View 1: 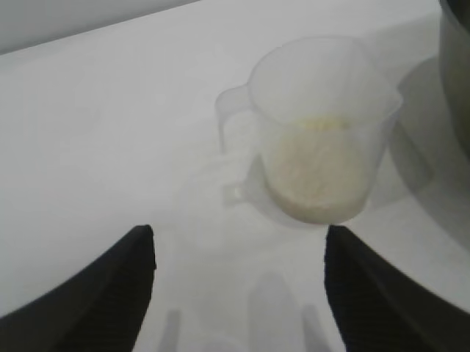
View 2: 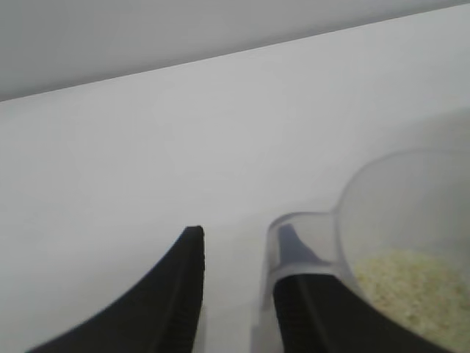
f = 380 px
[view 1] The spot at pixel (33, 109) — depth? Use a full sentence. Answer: Judging by eye, the spot at pixel (33, 109) is 312 mm from the camera.
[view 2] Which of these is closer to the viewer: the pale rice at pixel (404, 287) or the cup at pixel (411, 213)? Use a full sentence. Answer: Between the pale rice at pixel (404, 287) and the cup at pixel (411, 213), the one more in the foreground is the pale rice.
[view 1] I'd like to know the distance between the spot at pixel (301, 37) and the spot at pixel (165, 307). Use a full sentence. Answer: The straight-line distance between the spot at pixel (301, 37) and the spot at pixel (165, 307) is 256 mm.
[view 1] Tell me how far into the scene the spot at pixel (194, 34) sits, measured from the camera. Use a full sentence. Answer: In camera coordinates, the spot at pixel (194, 34) has a depth of 365 mm.
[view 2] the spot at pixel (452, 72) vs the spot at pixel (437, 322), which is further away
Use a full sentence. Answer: Ranking the spot at pixel (452, 72) and the spot at pixel (437, 322) by depth, the farther comes out as the spot at pixel (452, 72).
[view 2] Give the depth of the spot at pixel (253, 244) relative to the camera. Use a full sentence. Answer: The spot at pixel (253, 244) lies at roughly 189 mm from the camera.
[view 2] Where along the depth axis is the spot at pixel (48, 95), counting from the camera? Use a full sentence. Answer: The spot at pixel (48, 95) sits 310 mm from the camera.
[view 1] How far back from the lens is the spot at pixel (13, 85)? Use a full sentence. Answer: Looking through the camera, the spot at pixel (13, 85) is about 340 mm away.
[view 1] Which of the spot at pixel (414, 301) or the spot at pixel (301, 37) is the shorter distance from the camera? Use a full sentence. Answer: Comparing the spot at pixel (414, 301) and the spot at pixel (301, 37), the smaller distance from the camera belongs to the spot at pixel (414, 301).
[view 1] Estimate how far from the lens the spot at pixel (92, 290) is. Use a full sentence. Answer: The z-distance from the camera to the spot at pixel (92, 290) is 82 mm.
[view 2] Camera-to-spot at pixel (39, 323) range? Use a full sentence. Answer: The spot at pixel (39, 323) is at a depth of 165 mm.
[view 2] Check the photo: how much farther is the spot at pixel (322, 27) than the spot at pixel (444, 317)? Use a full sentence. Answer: The depth offset of the spot at pixel (322, 27) relative to the spot at pixel (444, 317) is 220 mm.
